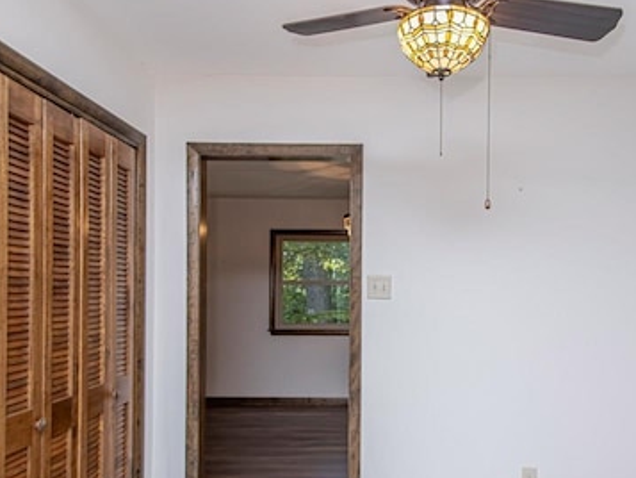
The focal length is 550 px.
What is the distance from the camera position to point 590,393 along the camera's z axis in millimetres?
2632

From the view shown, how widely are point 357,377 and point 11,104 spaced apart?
1.82 m

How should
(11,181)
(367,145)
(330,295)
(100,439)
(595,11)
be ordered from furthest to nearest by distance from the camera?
(330,295), (367,145), (100,439), (11,181), (595,11)

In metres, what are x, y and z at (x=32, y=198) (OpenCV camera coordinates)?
(-0.93, -0.12, 1.99)

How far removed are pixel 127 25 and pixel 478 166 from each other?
1.70m

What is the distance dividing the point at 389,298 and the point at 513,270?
2.15 ft

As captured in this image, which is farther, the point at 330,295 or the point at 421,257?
the point at 330,295

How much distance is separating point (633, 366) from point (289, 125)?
214 cm

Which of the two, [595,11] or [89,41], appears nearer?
[595,11]

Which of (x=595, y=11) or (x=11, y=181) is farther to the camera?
(x=11, y=181)

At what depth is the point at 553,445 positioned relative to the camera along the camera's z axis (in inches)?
103

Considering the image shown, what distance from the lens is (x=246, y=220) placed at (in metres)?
6.48

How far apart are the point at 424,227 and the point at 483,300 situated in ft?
1.57

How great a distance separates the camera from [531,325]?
8.85ft

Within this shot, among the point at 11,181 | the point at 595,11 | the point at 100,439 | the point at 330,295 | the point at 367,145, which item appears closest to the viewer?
the point at 595,11

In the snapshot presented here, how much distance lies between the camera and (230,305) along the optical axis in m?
6.46

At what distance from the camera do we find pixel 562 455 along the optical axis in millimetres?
2616

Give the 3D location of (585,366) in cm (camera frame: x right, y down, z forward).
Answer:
(137, 65, 265)

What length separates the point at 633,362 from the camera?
2621 millimetres

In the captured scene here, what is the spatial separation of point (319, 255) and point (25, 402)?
182 inches

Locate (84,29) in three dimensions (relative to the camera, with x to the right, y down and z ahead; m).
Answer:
(-0.89, -0.81, 2.37)

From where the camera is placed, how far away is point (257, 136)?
2.94 meters

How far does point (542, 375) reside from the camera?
2.67m
